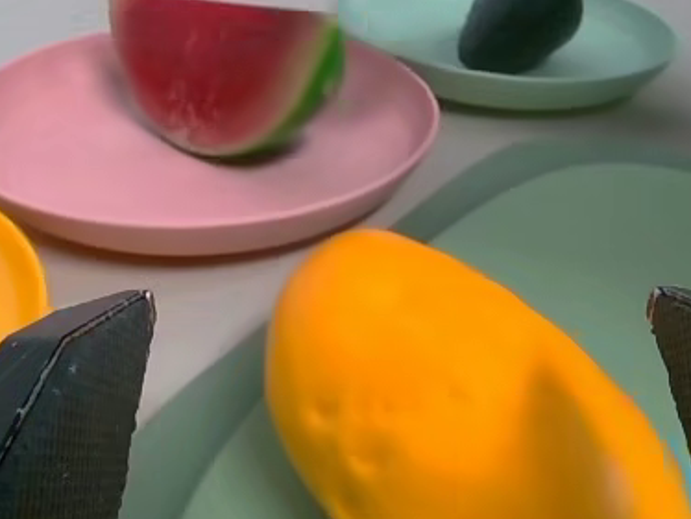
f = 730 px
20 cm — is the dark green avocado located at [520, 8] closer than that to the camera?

no

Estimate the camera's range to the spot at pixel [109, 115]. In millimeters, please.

322 mm

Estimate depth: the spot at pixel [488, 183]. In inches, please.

11.4 in

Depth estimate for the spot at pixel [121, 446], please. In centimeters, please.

8.8 cm

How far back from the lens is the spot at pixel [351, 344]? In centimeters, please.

13.7 cm

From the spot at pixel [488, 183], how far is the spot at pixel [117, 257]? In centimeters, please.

14.4 cm

